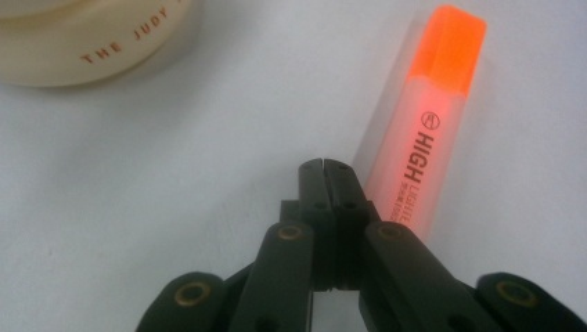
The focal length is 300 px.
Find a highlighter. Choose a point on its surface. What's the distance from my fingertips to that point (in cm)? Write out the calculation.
Where the fingertips would meet: at (319, 186), depth ≈ 11.4 cm
Highlighter: at (409, 170), depth ≈ 10.9 cm
Ahead = object depth - fingertip depth = 10.9 - 11.4 = -0.5 cm
Right of the fingertips ≈ 3.2 cm
Down from the fingertips ≈ -0.6 cm
Straight-line distance = sqrt(ahead^2 + right^2 + down^2) = sqrt((-0.5)^2 + 3.2^2 + (-0.6)^2) = 3.3 cm
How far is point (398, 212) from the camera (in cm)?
10.1
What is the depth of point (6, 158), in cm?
10.5
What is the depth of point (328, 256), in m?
0.076
